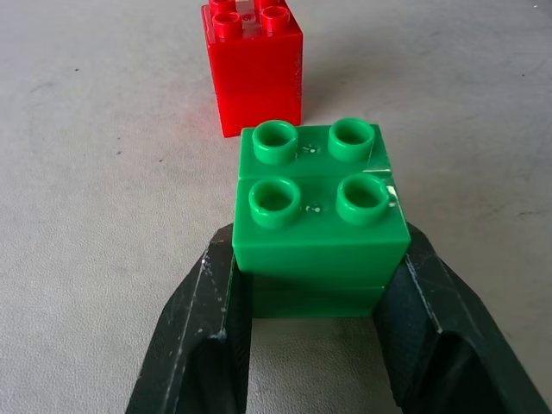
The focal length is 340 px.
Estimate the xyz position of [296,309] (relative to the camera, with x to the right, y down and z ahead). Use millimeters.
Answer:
(5, 26, 87)

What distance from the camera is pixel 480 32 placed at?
0.611 ft

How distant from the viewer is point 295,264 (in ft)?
0.229

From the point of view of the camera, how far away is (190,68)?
17.6cm

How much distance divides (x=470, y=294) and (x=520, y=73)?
14.9 centimetres

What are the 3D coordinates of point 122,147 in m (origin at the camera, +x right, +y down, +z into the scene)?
(-0.063, -0.025, 0.139)

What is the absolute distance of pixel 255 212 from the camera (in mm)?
66

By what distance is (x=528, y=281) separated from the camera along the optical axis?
3.70 inches

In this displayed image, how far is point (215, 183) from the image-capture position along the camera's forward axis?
0.124 metres

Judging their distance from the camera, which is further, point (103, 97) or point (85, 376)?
point (103, 97)

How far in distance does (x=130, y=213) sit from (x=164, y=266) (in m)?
0.027

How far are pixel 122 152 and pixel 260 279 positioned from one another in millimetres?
94

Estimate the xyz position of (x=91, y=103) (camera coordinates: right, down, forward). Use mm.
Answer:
(-88, -50, 161)

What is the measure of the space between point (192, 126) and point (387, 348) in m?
0.115

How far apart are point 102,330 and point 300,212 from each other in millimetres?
65

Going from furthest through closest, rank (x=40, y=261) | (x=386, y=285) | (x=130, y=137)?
1. (x=130, y=137)
2. (x=40, y=261)
3. (x=386, y=285)

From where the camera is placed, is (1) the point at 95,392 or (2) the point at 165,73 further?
(2) the point at 165,73

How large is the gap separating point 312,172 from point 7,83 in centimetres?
18.6

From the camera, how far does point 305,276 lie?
0.073 m

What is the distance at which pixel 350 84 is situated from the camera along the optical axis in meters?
0.159

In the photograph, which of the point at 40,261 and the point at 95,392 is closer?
the point at 95,392

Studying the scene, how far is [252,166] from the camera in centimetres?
7.9

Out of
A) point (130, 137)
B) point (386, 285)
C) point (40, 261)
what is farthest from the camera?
point (130, 137)
